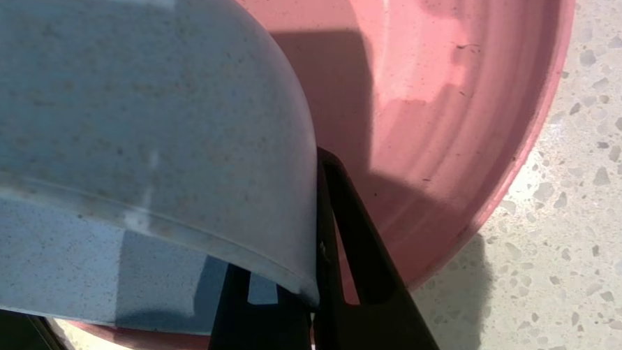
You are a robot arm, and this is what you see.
**Question:** Please compute the straight-line distance between the speckled countertop at (613, 174) and the salmon-pink plate at (438, 70). Roughly is fine. Reply in plain English.
**Answer:** Straight-line distance, the speckled countertop at (613, 174) to the salmon-pink plate at (438, 70): 2 inches.

**Question:** is the speckled countertop at (613, 174) closer than 3 inches to the camera
**Answer:** No.

**Question:** How far is the spot at pixel (569, 93) from me, looking through this camera? Roughly is fine. Answer in a sentence.
**Answer:** In this image, the depth of the spot at pixel (569, 93) is roughly 6 inches.

**Question:** distance from the spot at pixel (303, 5) to the spot at pixel (569, 93)? Roughly is fine. Answer in a sentence.
**Answer:** The distance from the spot at pixel (303, 5) to the spot at pixel (569, 93) is 3 inches.

